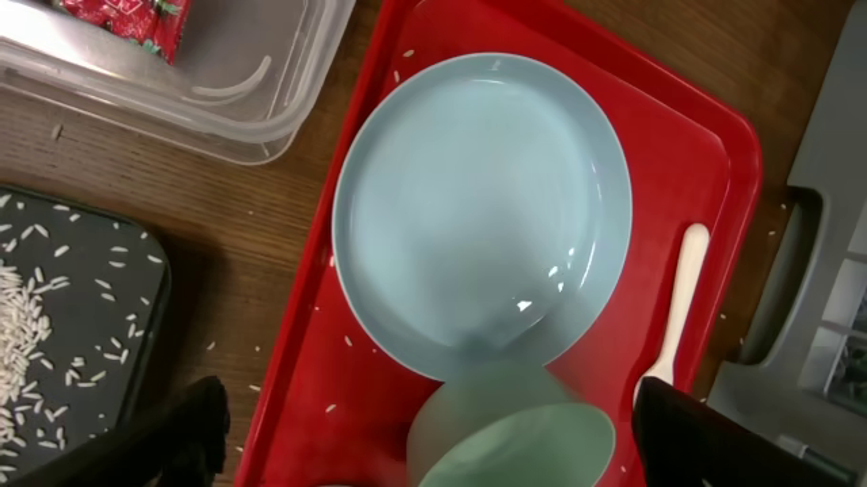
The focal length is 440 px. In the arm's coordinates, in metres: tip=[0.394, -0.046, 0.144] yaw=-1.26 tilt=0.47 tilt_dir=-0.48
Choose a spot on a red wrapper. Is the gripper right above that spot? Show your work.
Red wrapper: at (145, 20)
Spot straight below the gripper: (340, 277)
Gap right in the image ~ -0.078 m
Gap up in the image ~ 0.113 m
Image right, in the arm's axes = (cos(yaw), sin(yaw)) = (cos(-1.26), sin(-1.26)) = (0.306, -0.952)
Image up, in the arm's axes = (-sin(yaw), cos(yaw)) = (0.952, 0.306)
Move = gap right * image right + gap up * image up = -0.078 * (0.306, -0.952) + 0.113 * (0.952, 0.306) = (0.084, 0.109) m
Goal = tip + move = (0.394, -0.046) + (0.084, 0.109) = (0.478, 0.063) m
Distance to move = sqrt(0.084**2 + 0.109**2) = 0.138 m
Lined up (within 0.02 m)? 0.138 >= 0.02, so no
